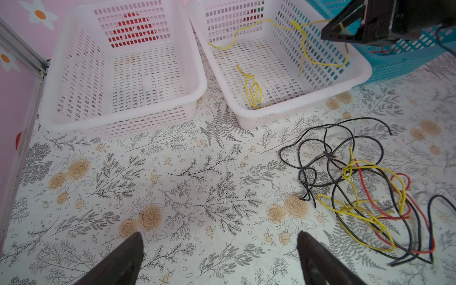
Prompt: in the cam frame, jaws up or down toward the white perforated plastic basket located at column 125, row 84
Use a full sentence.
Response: For pointing at the white perforated plastic basket located at column 125, row 84, the required shift in the wrist image is up.

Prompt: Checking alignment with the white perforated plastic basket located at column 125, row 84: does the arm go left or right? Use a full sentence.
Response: Relative to the gripper, the white perforated plastic basket located at column 125, row 84 is on the left.

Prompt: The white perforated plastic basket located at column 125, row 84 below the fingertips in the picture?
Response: No.

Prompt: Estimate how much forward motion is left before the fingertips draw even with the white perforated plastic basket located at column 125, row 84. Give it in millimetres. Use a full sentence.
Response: In the gripper's forward direction, the gap from the tips to the white perforated plastic basket located at column 125, row 84 measures 371 mm.

